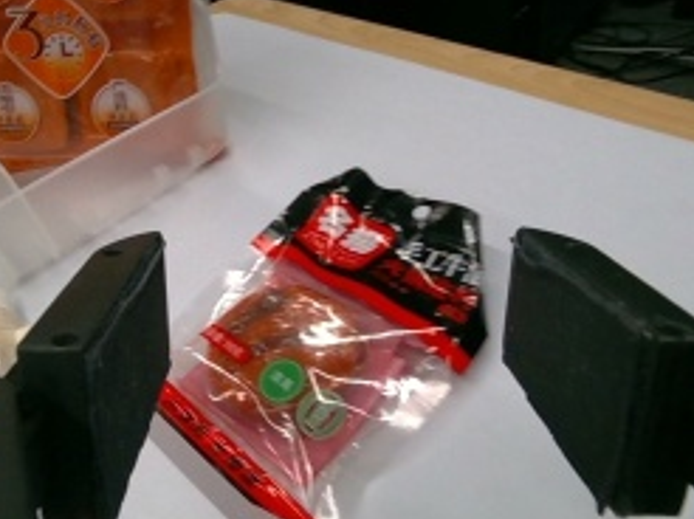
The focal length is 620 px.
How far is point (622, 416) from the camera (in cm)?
7.1
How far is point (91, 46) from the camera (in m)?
0.354
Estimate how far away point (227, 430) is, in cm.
22.6
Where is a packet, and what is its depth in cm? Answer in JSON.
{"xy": [331, 348], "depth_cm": 23.3}
